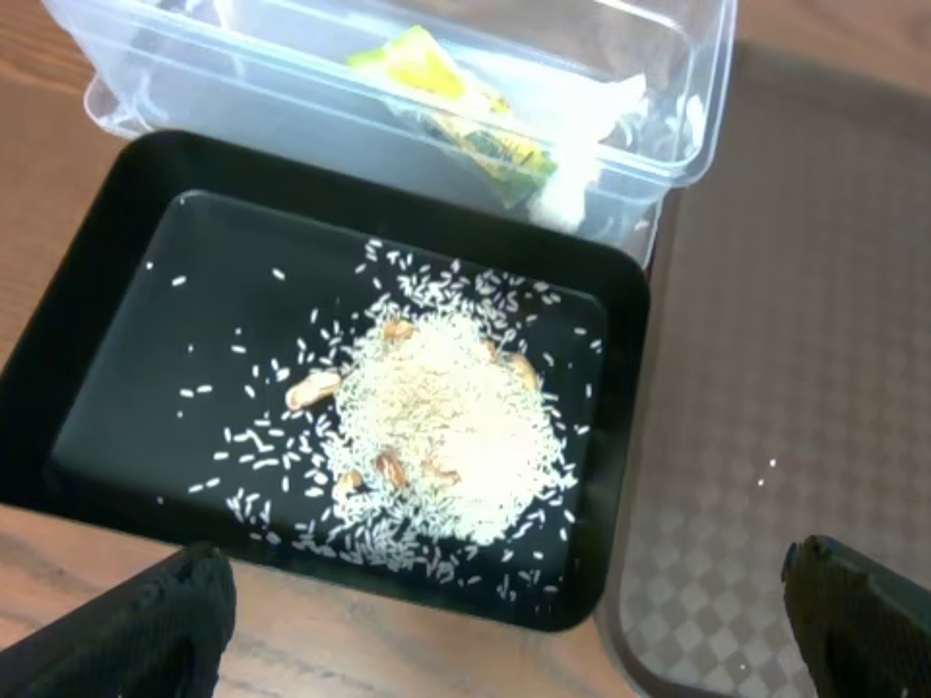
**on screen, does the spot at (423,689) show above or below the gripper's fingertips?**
The spot at (423,689) appears below the gripper's fingertips in the picture.

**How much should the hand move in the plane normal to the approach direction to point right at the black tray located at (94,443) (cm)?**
It's 19.4 centimetres to the left and 9.7 centimetres down in the gripper's frame.

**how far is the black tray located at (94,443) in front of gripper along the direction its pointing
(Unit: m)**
0.175 metres more.

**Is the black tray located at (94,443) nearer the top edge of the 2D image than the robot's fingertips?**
Yes.

